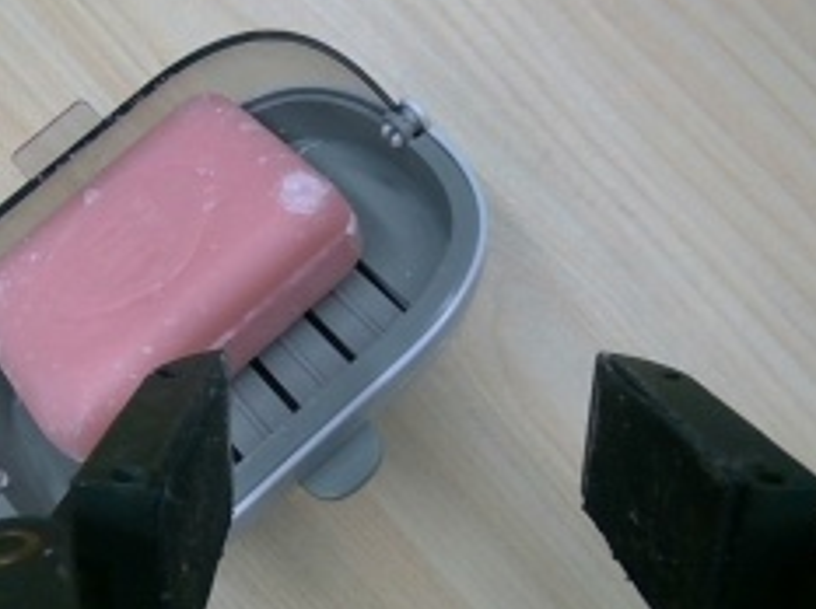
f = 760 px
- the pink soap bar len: 8 centimeters
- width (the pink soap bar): 5 centimeters
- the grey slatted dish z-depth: 19 centimeters
